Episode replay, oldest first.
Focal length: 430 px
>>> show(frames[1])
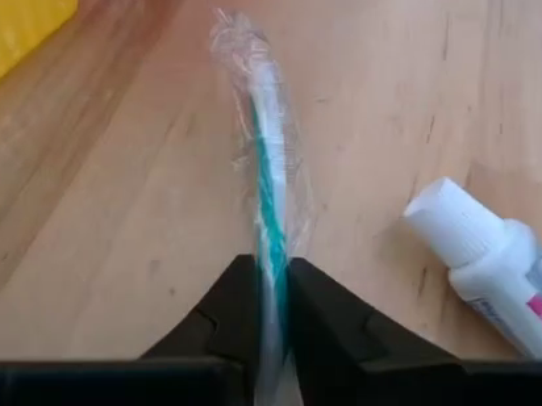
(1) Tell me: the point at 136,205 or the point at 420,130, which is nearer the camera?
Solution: Pretty sure it's the point at 136,205.
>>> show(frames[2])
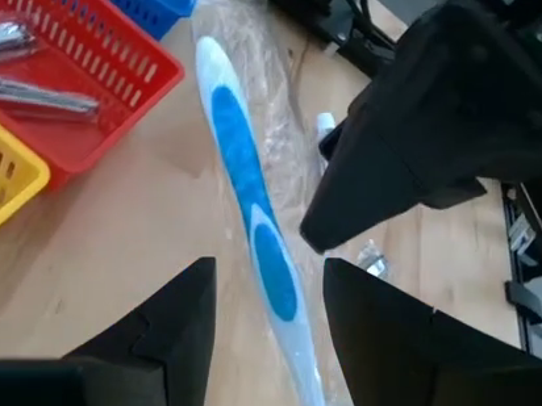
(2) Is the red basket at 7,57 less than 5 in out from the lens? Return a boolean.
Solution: False
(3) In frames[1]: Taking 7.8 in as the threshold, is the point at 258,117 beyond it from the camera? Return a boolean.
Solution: False
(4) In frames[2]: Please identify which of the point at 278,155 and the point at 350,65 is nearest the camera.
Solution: The point at 278,155 is closer to the camera.
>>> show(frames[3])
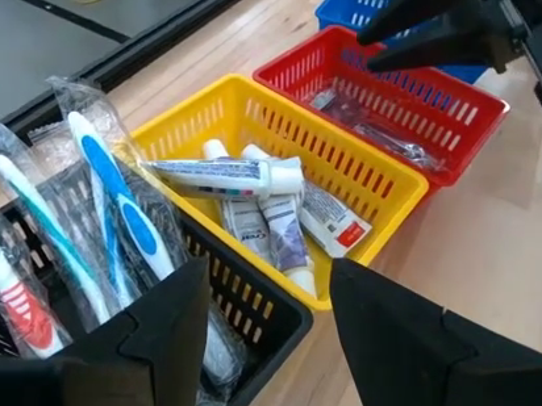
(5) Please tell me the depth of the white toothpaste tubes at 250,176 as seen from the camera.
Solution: Approximately 10.0 in.
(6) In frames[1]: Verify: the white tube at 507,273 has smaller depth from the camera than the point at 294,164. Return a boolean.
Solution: True
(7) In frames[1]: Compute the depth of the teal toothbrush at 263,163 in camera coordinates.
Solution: It's roughly 4.7 in from the lens.
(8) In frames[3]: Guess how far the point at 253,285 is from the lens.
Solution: Close to 8.1 in.
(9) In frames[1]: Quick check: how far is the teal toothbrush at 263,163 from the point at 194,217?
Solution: I'd say 1.0 in.
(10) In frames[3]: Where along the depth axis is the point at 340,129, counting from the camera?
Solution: About 10.8 in.
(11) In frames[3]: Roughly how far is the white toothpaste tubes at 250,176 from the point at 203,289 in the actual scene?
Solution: approx 6.4 in
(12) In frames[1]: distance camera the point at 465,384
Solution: It's 1.4 in away.
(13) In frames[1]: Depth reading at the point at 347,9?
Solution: It's about 6.6 in away.
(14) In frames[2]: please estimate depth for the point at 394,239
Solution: That's 16.2 in.
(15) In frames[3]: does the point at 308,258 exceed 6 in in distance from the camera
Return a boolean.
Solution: True
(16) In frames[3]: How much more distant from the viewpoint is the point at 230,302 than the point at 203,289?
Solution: Something like 5.0 in.
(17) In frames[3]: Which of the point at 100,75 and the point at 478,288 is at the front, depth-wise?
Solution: Should be the point at 478,288.
